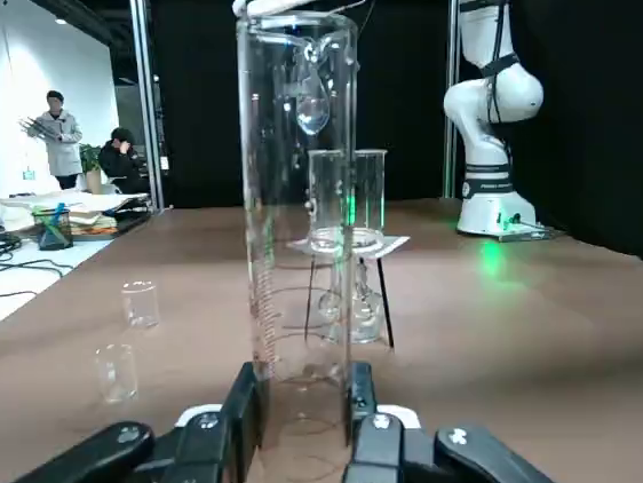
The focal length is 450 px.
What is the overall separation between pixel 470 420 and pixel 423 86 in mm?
1498

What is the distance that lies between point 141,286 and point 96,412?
24.2 cm

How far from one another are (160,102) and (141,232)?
1.845 ft

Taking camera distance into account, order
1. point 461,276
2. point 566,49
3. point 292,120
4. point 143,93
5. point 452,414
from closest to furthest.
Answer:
point 292,120 → point 452,414 → point 461,276 → point 566,49 → point 143,93

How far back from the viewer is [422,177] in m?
1.784

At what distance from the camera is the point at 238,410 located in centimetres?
11.8

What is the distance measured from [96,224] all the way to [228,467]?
1338 millimetres

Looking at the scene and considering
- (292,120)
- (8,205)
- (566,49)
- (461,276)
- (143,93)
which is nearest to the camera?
(292,120)

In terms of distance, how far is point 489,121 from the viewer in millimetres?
1080

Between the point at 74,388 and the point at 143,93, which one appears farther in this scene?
the point at 143,93

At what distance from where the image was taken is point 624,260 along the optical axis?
90.0 cm

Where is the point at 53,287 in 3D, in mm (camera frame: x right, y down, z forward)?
(-510, 88, 850)

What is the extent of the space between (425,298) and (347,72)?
2.159ft

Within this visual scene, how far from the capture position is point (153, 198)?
1676 mm

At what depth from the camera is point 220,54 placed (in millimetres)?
1593

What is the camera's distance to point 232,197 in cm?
173.8

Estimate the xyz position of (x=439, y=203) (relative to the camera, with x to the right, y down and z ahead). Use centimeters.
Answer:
(45.0, -14.6, 167.7)

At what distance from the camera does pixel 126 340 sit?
61.7 centimetres

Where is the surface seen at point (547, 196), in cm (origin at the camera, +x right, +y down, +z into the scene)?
(62.5, -12.5, 120.9)

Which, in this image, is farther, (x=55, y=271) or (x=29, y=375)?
(x=55, y=271)

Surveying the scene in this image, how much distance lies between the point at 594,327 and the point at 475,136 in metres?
0.651

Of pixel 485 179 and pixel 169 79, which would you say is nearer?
pixel 485 179

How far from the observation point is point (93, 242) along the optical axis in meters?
1.242
